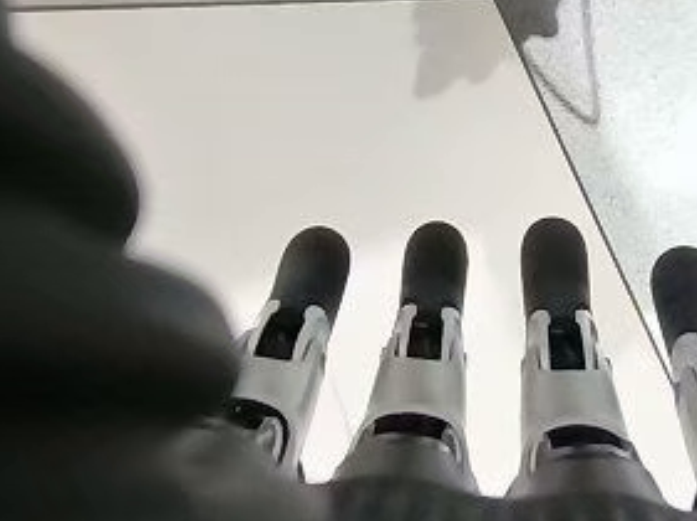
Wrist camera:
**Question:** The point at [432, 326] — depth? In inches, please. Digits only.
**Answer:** 4.5

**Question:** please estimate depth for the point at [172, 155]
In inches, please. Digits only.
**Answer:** 8.1

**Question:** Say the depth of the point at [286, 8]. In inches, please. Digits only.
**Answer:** 11.0

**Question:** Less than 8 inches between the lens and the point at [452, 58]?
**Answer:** no

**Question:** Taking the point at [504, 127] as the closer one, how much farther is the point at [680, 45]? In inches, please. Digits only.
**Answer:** 4.4

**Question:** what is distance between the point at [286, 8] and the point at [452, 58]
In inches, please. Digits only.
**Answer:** 5.6

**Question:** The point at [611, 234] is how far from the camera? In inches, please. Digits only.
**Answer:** 23.6

